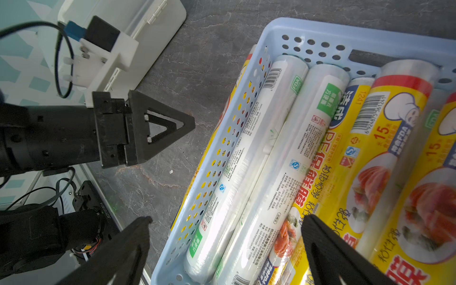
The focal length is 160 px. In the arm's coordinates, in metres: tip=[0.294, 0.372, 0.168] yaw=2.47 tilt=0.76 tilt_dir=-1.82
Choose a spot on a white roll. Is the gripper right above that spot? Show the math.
White roll: pixel (288, 70)
Where the gripper would land: (258, 203)
Gap right in the image ~ 0.045 m
Gap up in the image ~ 0.155 m
Image right, in the arm's axes = (cos(yaw), sin(yaw)) = (cos(2.47), sin(2.47)) = (-0.783, 0.622)
Image up, in the arm's axes = (-sin(yaw), cos(yaw)) = (-0.622, -0.783)
Move = gap right * image right + gap up * image up = 0.045 * (-0.783, 0.622) + 0.155 * (-0.622, -0.783) = (-0.132, -0.093) m
Target = tip + move = (0.294, 0.372) + (-0.132, -0.093) = (0.162, 0.279) m
Distance to move = sqrt((-0.132)**2 + (-0.093)**2) = 0.161 m
Lined up (within 0.02 m)? 0.161 >= 0.02, so no
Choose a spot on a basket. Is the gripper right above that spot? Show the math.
Basket: pixel (357, 49)
Where the gripper would land: (258, 203)
Gap right in the image ~ 0.110 m
Gap up in the image ~ 0.149 m
Image right, in the arm's axes = (cos(yaw), sin(yaw)) = (cos(2.47), sin(2.47)) = (-0.783, 0.622)
Image up, in the arm's axes = (-sin(yaw), cos(yaw)) = (-0.622, -0.783)
Move = gap right * image right + gap up * image up = 0.110 * (-0.783, 0.622) + 0.149 * (-0.622, -0.783) = (-0.179, -0.048) m
Target = tip + move = (0.294, 0.372) + (-0.179, -0.048) = (0.115, 0.324) m
Distance to move = sqrt((-0.179)**2 + (-0.048)**2) = 0.185 m
Lined up (within 0.02 m)? 0.185 >= 0.02, so no
